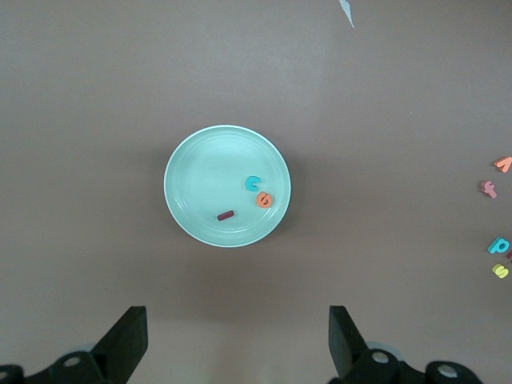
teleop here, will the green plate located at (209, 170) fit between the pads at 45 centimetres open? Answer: yes
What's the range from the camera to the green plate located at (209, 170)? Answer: approx. 49.7 centimetres
